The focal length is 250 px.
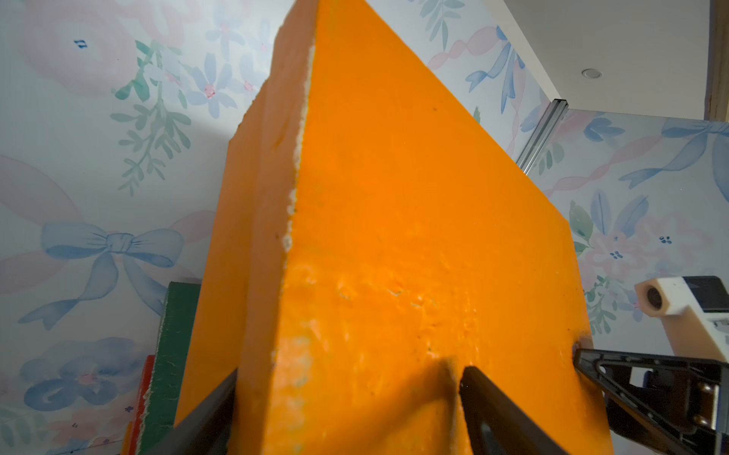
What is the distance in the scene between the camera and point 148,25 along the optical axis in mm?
280

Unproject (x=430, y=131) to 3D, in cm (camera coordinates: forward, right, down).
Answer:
(10.6, 2.9, -3.9)

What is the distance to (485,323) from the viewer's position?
0.366ft

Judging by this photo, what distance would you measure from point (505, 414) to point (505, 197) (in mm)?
121

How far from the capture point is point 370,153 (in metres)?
0.078

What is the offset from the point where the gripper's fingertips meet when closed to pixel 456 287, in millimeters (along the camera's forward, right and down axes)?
(4, 37, -30)

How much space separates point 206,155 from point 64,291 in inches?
9.81

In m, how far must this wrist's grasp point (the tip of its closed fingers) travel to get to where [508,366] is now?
0.076

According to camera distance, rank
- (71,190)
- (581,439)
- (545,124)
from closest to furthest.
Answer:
(581,439), (71,190), (545,124)

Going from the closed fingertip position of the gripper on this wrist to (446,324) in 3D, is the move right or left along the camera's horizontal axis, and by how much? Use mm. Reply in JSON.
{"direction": "right", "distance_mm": 30}

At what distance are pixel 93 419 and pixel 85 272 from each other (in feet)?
0.856

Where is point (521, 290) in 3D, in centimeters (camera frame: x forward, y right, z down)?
(14.9, 9.4, 3.2)

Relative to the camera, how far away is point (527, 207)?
0.186 metres

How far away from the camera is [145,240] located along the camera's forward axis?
36.4 centimetres

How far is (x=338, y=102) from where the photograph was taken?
7.2 centimetres

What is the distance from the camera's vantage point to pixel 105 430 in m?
0.437

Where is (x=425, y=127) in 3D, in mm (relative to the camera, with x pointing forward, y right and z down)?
(104, 27, -40)

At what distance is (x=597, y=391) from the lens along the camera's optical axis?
0.246m

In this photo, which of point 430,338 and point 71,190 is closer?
point 430,338

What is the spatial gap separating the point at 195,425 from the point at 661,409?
0.997 ft

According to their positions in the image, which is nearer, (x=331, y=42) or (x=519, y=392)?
(x=331, y=42)

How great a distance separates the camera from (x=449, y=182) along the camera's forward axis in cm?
11.1

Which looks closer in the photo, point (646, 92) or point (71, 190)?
point (71, 190)

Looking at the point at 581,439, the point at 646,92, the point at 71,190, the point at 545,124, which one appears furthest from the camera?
the point at 545,124

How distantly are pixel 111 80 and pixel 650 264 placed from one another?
0.906 metres

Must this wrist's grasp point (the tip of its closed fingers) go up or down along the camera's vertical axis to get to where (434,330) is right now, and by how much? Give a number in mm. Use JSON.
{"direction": "up", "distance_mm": 20}

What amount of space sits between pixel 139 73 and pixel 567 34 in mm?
642
